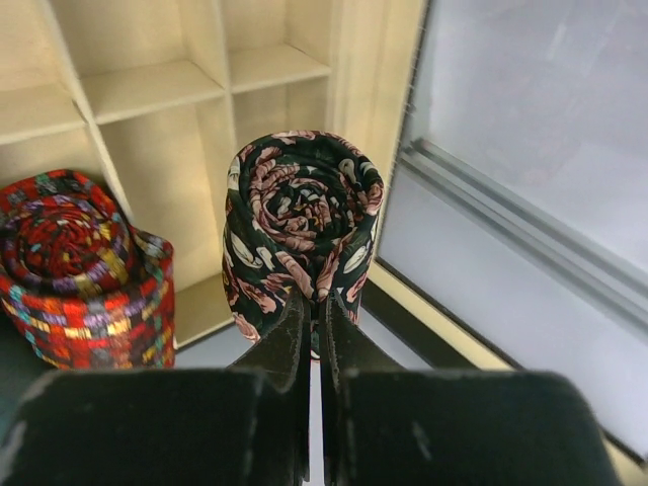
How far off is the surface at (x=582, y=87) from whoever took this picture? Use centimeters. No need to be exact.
I'd say 25 cm.

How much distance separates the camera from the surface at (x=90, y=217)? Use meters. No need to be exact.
Roughly 0.19 m.

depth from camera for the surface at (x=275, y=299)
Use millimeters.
Close to 153 mm.

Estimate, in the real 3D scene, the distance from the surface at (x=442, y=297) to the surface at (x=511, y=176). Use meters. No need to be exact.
~0.13 m

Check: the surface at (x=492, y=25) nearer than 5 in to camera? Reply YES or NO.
NO.

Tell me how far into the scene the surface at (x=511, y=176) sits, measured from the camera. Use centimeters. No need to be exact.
It's roughly 34 cm from the lens.

